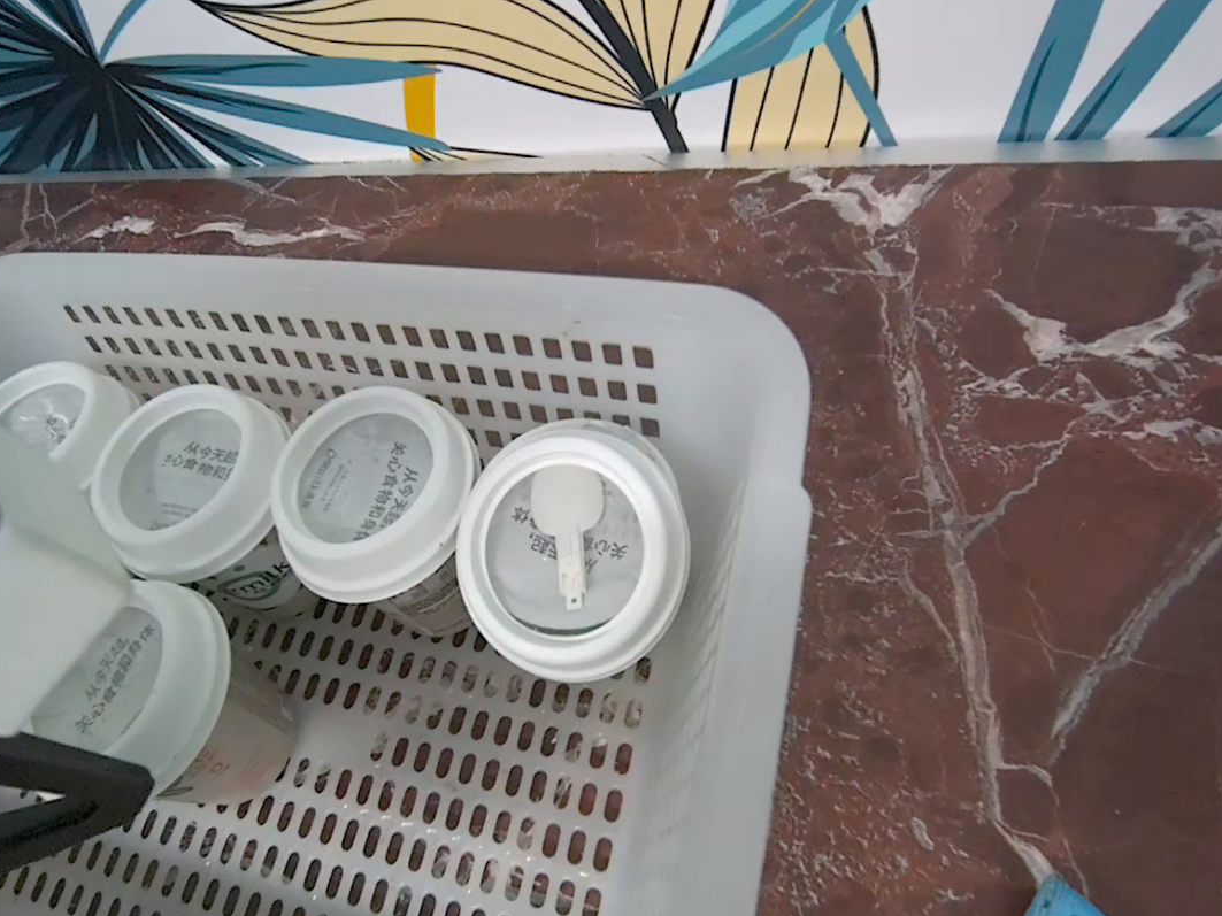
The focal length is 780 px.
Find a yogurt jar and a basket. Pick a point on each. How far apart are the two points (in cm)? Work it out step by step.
Yogurt jar: at (382, 460), depth ≈ 26.9 cm
Basket: at (482, 891), depth ≈ 27.4 cm
Offset across the image ≈ 14.5 cm
Depth offset = 27.4 - 26.9 = 0.5 cm
Total distance = √(offset across the image² + depth offset²) = √(14.5² + 0.5²) = 14.5 cm
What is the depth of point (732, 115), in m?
0.416
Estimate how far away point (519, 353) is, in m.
0.262
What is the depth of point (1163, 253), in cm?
32.9
